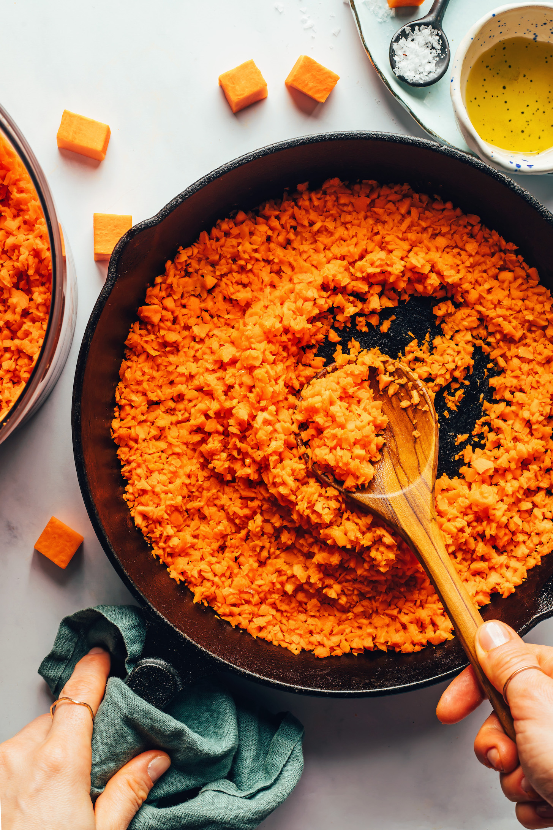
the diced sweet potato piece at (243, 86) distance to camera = 0.417 metres
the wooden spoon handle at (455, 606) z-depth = 0.356 metres
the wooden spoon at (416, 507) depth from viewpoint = 0.377 metres
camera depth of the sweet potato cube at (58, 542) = 0.428 metres
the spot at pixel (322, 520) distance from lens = 0.378 metres
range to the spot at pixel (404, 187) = 0.415 metres
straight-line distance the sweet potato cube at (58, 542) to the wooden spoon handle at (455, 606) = 0.230 metres
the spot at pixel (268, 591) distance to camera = 0.399 metres
